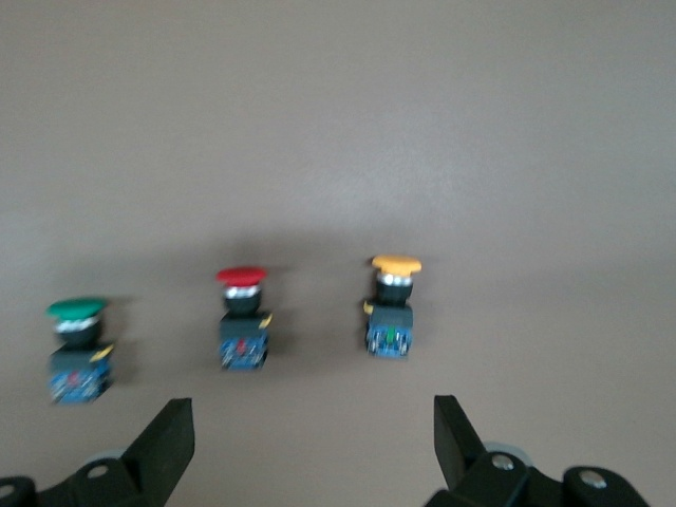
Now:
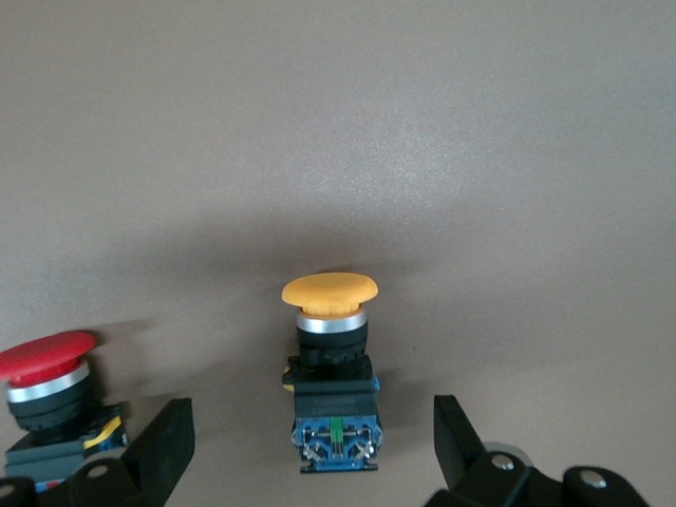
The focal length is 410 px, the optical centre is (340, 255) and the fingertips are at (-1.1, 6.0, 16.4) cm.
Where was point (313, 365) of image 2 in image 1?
[382, 300]
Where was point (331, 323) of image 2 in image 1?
[395, 280]
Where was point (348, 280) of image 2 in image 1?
[407, 259]
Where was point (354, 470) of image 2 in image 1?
[395, 358]
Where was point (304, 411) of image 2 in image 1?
[376, 321]
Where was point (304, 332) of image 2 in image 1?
[380, 283]
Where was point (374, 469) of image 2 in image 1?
[406, 359]
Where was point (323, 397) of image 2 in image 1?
[387, 315]
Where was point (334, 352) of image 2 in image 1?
[394, 295]
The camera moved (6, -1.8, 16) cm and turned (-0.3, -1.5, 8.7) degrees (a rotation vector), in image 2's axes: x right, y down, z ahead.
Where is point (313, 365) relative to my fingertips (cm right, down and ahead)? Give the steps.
Match in image 1: (382, 300)
Lens distortion: small
Without the rotation = (382, 300) rotated by (0.3, 1.5, -8.7) degrees = (399, 290)
Parallax in x = 399 - 313 = 86 px
Pixels from centre = 399 - 340 = 59 px
Depth = (focal length * move right - pixels from centre * move ahead) / parallax = (410 * 6 - 59 * 16) / 86 = (2460 - 944) / 86 = 1516 / 86 = 17.6 cm
Right of the camera = (x - centre x) * depth / focal length = (313 - 340) * 17.6 / 410 = -1.2 cm
Down from the camera = (y - centre y) * depth / focal length = (365 - 255) * 17.6 / 410 = 4.7 cm
Offset = (right, down, depth) - fingertips = (-1.2, 4.7, 17.6) - (-1.1, 6.0, 16.4) = (-0.1, -1.3, 1.2) cm
Between the fingers? maybe
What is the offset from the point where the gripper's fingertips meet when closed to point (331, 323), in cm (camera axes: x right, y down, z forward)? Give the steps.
Match in image 1: (395, 280)
Lens distortion: small
Without the rotation = (395, 280) rotated by (0.3, 1.5, -8.7) degrees = (409, 268)
Parallax in x = 409 - 331 = 78 px
Pixels from centre = 409 - 340 = 69 px
Depth = (focal length * move right - pixels from centre * move ahead) / parallax = (410 * 6 - 69 * 16) / 78 = (2460 - 1104) / 78 = 1356 / 78 = 17.4 cm
Right of the camera = (x - centre x) * depth / focal length = (331 - 340) * 17.4 / 410 = -0.4 cm
Down from the camera = (y - centre y) * depth / focal length = (323 - 255) * 17.4 / 410 = 2.9 cm
Offset = (right, down, depth) - fingertips = (-0.4, 2.9, 17.4) - (-1.1, 6.0, 16.4) = (0.7, -3.1, 1.0) cm
Between the fingers? no
